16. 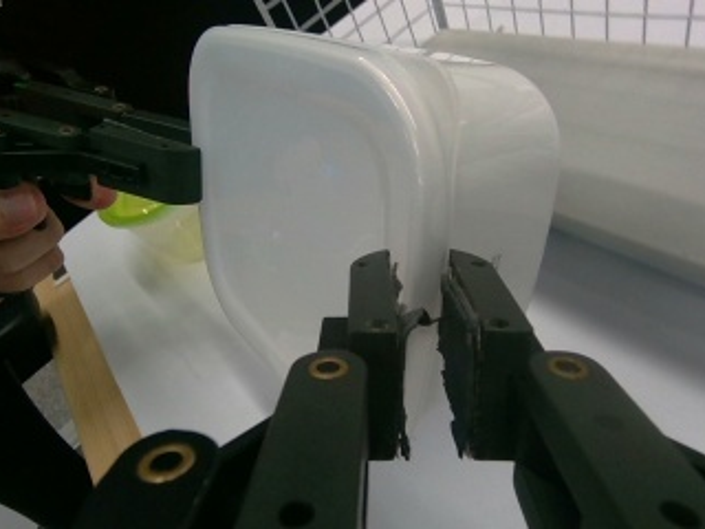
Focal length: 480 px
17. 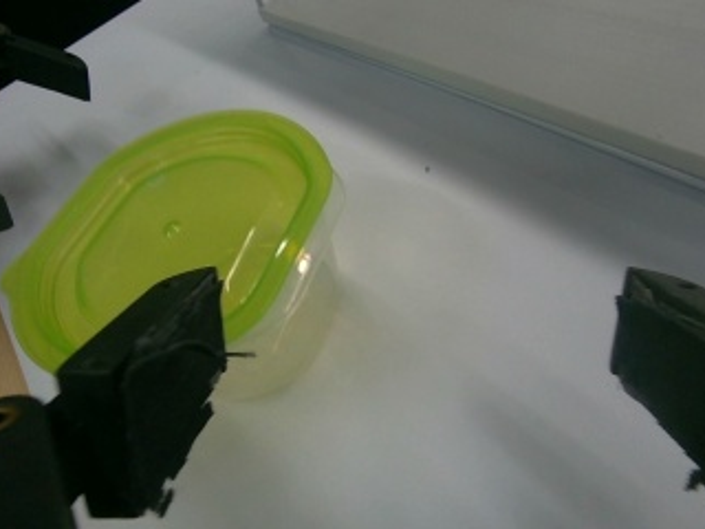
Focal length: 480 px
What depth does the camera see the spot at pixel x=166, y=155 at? 0.179 m
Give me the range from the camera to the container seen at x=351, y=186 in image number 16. 0.131 m
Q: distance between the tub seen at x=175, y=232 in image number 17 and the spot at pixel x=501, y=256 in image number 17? 0.118 m
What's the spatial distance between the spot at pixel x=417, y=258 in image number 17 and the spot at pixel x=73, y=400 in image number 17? 0.146 m
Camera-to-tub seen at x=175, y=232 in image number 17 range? 0.159 m
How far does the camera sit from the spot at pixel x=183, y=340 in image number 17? 0.078 m
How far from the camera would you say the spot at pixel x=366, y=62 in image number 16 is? 0.107 m
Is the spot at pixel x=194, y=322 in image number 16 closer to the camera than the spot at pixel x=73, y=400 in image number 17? no
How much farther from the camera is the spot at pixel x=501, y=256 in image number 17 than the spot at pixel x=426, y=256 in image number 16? 0.079 m
